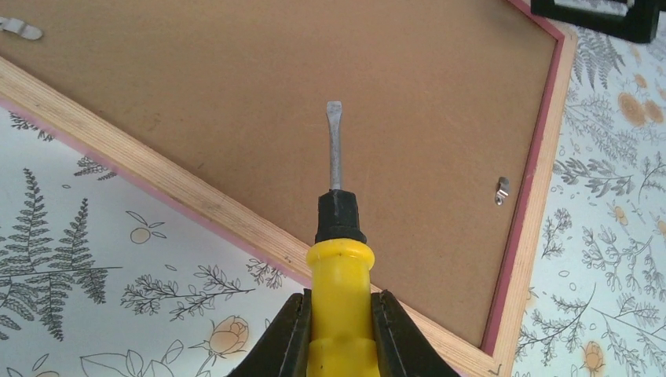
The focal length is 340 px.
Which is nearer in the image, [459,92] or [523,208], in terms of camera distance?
[523,208]

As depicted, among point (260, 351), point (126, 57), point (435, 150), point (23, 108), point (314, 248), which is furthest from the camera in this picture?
point (435, 150)

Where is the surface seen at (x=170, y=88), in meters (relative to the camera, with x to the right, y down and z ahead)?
(-0.089, -0.054, 0.184)

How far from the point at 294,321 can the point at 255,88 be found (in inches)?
6.28

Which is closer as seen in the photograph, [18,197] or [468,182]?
[18,197]

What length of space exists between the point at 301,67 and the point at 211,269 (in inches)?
5.24

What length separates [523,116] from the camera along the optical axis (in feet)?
0.913

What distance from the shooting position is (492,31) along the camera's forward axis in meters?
0.299

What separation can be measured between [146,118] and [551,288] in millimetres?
286

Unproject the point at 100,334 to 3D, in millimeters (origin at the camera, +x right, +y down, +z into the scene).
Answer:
(-102, 64, 147)

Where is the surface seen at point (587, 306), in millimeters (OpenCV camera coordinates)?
(189, 89, 251)

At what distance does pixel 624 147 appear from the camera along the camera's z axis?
0.334 meters

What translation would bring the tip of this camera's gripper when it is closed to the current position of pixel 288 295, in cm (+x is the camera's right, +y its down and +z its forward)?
(-2.6, 2.3, 8.4)

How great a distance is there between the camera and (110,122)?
16.6 centimetres

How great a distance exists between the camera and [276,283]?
7.05 inches

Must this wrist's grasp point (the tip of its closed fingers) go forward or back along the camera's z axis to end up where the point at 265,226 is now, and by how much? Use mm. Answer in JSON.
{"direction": "forward", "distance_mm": 71}

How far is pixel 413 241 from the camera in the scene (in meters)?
0.206

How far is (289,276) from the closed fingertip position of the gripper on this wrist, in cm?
9.2

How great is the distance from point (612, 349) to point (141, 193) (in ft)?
1.089

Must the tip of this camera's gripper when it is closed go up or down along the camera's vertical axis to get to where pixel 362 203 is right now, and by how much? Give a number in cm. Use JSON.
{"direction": "up", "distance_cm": 2.5}

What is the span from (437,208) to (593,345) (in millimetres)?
158

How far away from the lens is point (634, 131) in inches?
13.73

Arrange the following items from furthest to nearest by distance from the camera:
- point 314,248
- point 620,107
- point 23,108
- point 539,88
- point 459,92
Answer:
point 620,107 → point 539,88 → point 459,92 → point 23,108 → point 314,248

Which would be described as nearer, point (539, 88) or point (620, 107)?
point (539, 88)

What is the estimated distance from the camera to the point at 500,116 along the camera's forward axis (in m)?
0.269

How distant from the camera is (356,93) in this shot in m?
0.226

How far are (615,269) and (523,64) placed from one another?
0.616 feet
